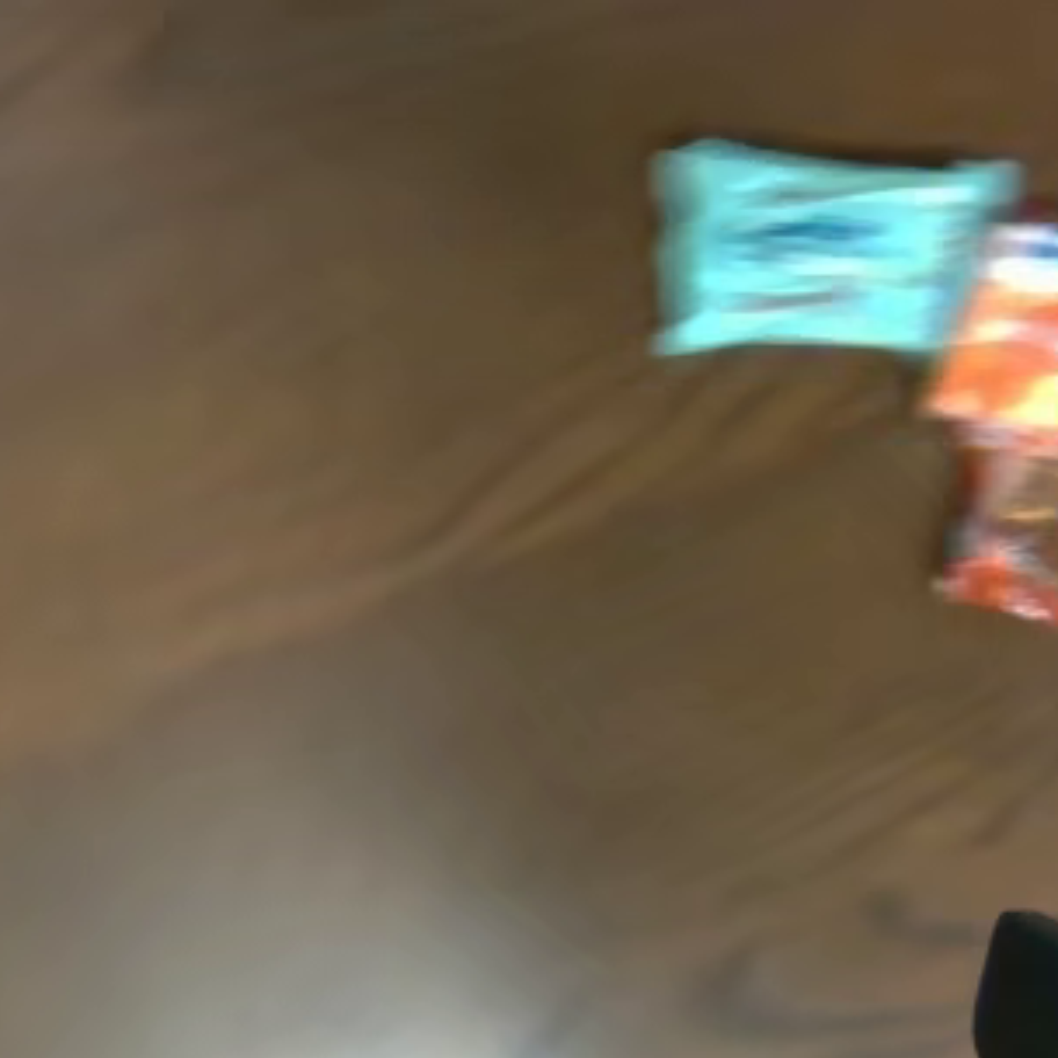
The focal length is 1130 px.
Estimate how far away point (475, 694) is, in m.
0.468
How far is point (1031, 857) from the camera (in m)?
0.448
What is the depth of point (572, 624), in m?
0.468
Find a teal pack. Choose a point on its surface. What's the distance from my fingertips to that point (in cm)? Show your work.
Where the fingertips would meet: pixel (373, 1036), depth ≈ 9.5 cm
Teal pack: pixel (823, 248), depth ≈ 44.2 cm
Forward = object depth − fingertip depth = 44.2 − 9.5 = 34.7 cm
Right of the fingertips ≈ 17.6 cm
Down from the fingertips ≈ -18.1 cm
Straight-line distance = √(forward² + right² + down²) = √(34.7² + 17.6² + (-18.1)²) = 42.9 cm
